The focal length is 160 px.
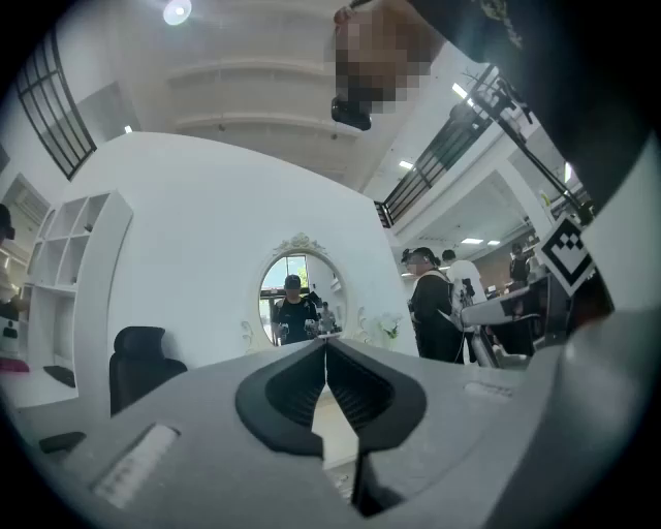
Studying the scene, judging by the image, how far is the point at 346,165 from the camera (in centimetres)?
448.3

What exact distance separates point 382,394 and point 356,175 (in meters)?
5.327

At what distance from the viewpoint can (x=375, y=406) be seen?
6.0 cm

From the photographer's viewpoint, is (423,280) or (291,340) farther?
(423,280)

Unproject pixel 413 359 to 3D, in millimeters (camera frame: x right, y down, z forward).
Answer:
(45, 52, 71)

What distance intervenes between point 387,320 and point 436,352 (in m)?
0.614

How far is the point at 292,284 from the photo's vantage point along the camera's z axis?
0.834 m

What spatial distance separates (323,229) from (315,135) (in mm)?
4107

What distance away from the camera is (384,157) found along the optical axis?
11.970ft

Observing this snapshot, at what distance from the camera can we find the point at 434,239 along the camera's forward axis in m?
3.461

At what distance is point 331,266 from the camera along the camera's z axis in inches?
35.73

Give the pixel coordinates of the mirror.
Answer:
[297, 300]

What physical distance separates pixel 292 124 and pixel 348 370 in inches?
188.01

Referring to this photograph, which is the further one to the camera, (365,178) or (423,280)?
(365,178)

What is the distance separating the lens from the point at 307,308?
0.813 metres

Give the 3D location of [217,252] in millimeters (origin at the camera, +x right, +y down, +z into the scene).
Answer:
(-596, -61, 723)

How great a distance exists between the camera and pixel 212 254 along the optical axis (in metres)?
0.710

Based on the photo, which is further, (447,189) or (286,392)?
(447,189)
